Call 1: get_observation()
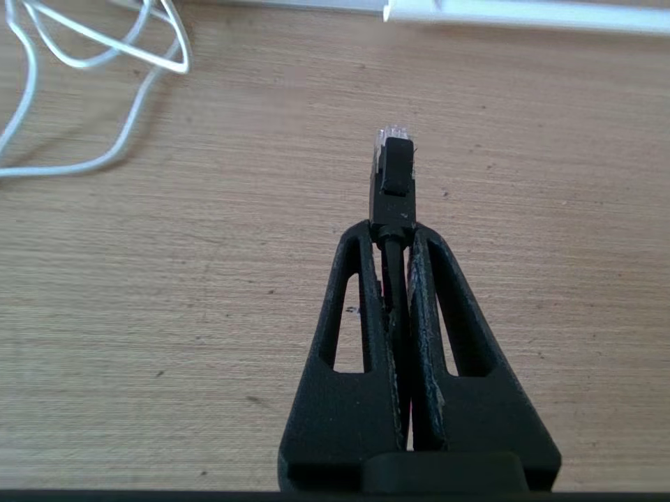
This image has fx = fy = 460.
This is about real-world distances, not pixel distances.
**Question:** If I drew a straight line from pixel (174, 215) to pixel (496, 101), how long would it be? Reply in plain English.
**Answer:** roughly 16.4 centimeters

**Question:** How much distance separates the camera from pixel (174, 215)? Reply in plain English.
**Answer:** Estimated at 18.2 centimeters.

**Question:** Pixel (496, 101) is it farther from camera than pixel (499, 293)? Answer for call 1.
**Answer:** yes

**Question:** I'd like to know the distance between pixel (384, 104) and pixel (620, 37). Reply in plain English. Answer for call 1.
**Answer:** The distance is about 16.3 centimeters.

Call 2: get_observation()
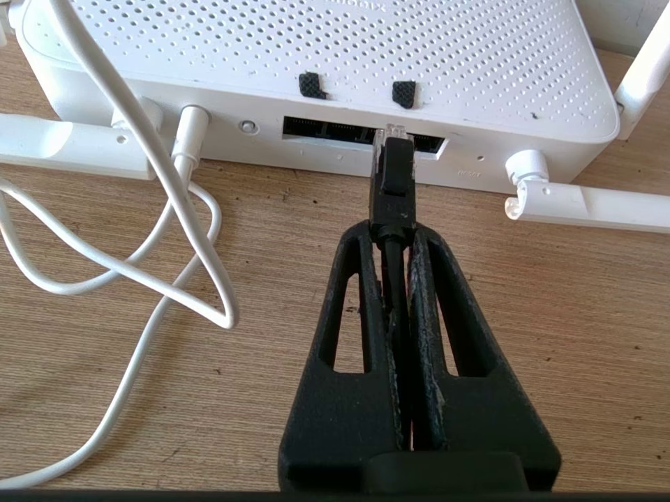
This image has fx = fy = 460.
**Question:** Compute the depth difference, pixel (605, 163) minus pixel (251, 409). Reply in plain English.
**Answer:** 7.0 centimeters more distance.

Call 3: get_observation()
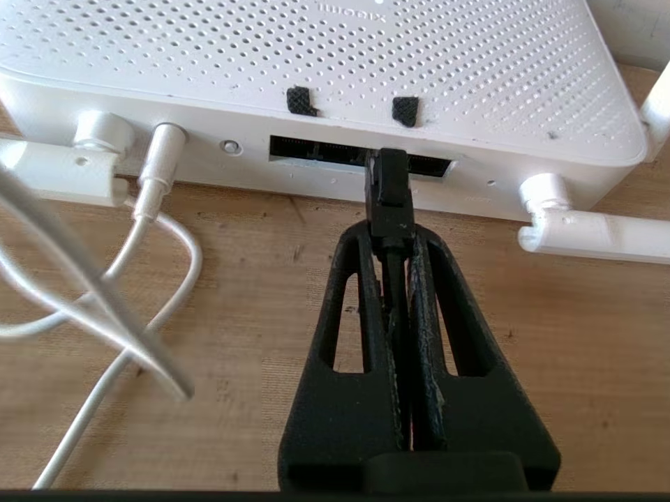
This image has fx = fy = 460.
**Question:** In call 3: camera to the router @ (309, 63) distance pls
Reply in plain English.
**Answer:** 13.5 centimeters or so.

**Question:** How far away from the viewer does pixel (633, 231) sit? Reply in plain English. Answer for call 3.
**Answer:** Somewhere near 13.5 centimeters.

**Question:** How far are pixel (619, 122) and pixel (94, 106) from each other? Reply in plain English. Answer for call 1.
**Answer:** 25.7 centimeters

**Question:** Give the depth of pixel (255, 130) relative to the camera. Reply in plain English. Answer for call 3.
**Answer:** Roughly 12.7 centimeters.

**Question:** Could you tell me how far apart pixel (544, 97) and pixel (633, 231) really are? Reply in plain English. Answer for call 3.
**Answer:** It comes to 5.0 centimeters.

